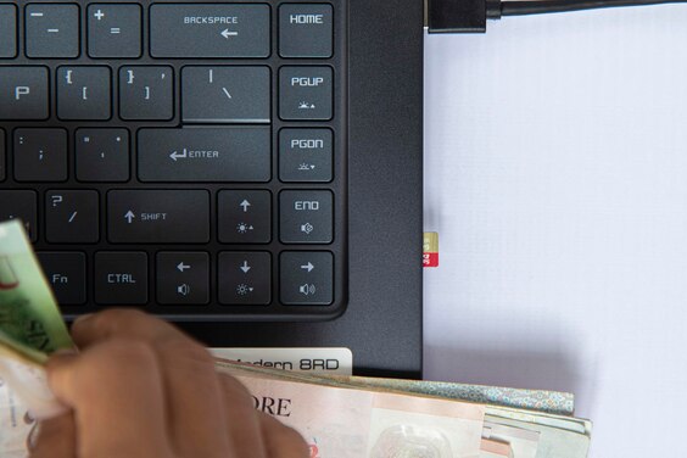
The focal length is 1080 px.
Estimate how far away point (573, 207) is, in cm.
35.2
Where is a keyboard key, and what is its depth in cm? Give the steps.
Pixel: (204, 155)
Opposite edges: (138, 155), (269, 154)
Size in pixels = sqrt((269 - 138)**2 + (155 - 154)**2) = 131 px
Physical size ~ 4.0 cm
Distance from the camera = focal length * physical size / size in pixels = 1080 * 4.0 / 131 = 33.0 cm
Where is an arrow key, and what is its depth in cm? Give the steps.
Pixel: (183, 278)
Opposite edges: (156, 273), (208, 283)
Size in pixels = sqrt((208 - 156)**2 + (283 - 273)**2) = 53 px
Physical size ~ 1.6 cm
Distance from the camera = focal length * physical size / size in pixels = 1080 * 1.6 / 53 = 32.6 cm
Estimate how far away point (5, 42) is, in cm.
32.5
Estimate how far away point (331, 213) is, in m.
0.328
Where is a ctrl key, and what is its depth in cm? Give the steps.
Pixel: (121, 278)
Opposite edges: (95, 280), (147, 275)
Size in pixels = sqrt((147 - 95)**2 + (280 - 275)**2) = 52 px
Physical size ~ 1.6 cm
Distance from the camera = focal length * physical size / size in pixels = 1080 * 1.6 / 52 = 33.2 cm
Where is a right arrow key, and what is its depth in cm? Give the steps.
Pixel: (307, 278)
Opposite edges: (280, 260), (333, 297)
Size in pixels = sqrt((333 - 280)**2 + (297 - 260)**2) = 65 px
Physical size ~ 2.0 cm
Distance from the camera = focal length * physical size / size in pixels = 1080 * 2.0 / 65 = 33.2 cm
